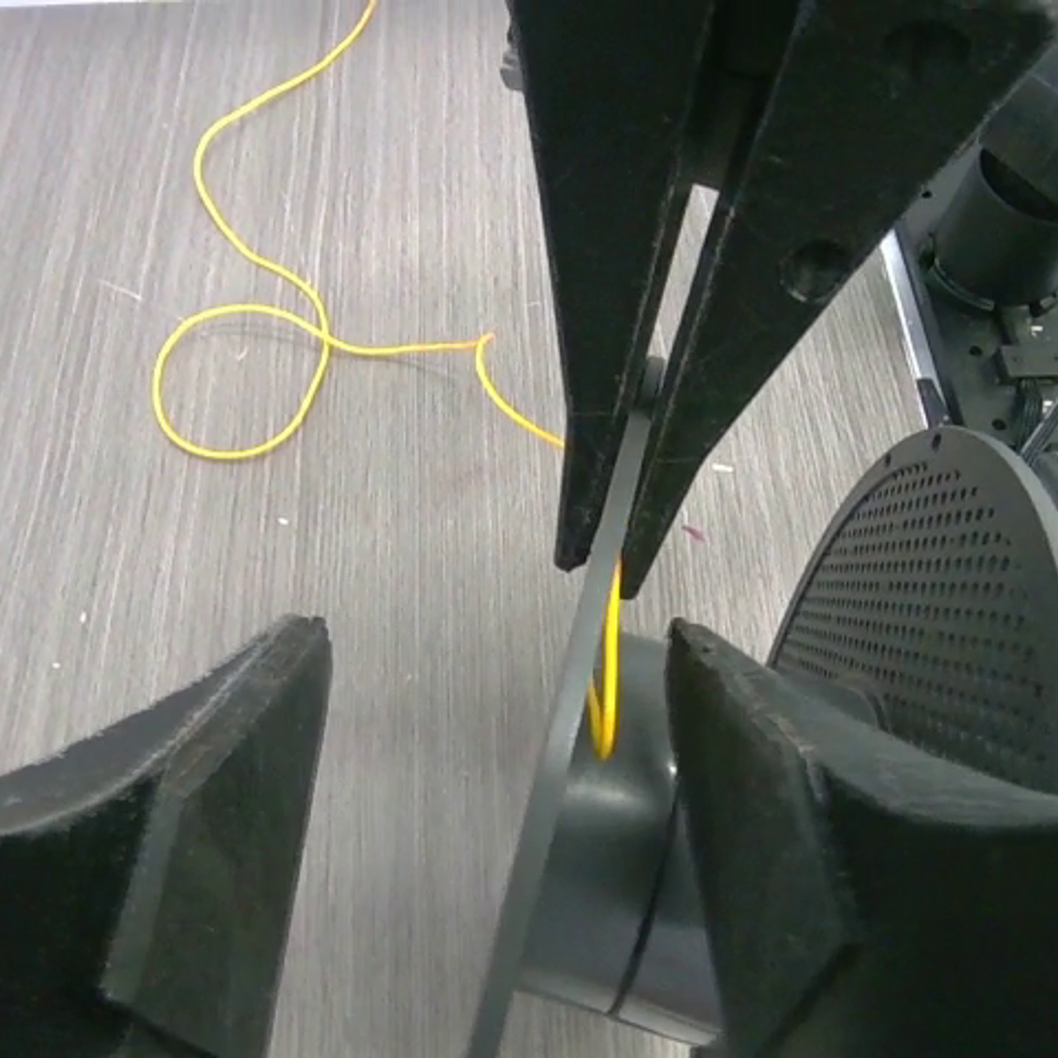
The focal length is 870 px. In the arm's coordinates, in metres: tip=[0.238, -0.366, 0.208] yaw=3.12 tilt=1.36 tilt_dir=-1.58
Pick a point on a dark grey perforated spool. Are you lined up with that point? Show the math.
Dark grey perforated spool: pixel (942, 594)
Where the gripper would land if lowered straight down: (533, 822)
Error right in the image ≈ 0.080 m
Error up in the image ≈ 0.009 m
Image right, in the arm's axes = (cos(yaw), sin(yaw)) = (cos(3.12), sin(3.12)) = (-1.000, 0.022)
Image up, in the arm's axes = (-sin(yaw), cos(yaw)) = (-0.022, -1.000)
Move = error right × image right + error up × image up = 0.080 × (-1.000, 0.022) + 0.009 × (-0.022, -1.000) = (-0.080, -0.007) m
New position = tip + move = (0.238, -0.366) + (-0.080, -0.007) = (0.158, -0.373) m
Distance to move = √((-0.080)² + (-0.007)²) = 0.080 m
Lined up (within 0.02 m)? 0.080 ≥ 0.02, so no
